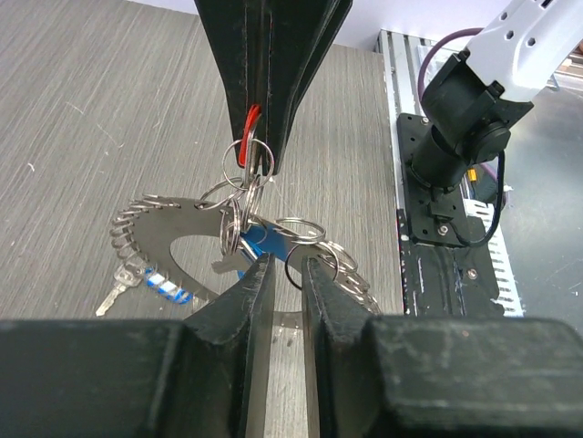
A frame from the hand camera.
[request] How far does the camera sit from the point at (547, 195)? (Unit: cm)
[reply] Maybe 46.5 centimeters.
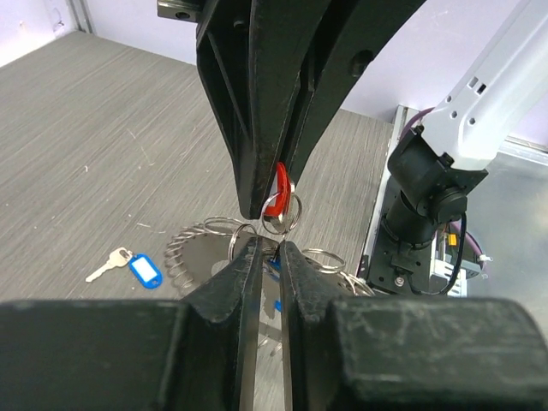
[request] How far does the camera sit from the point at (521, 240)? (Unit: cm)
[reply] Maybe 45.9 centimeters.
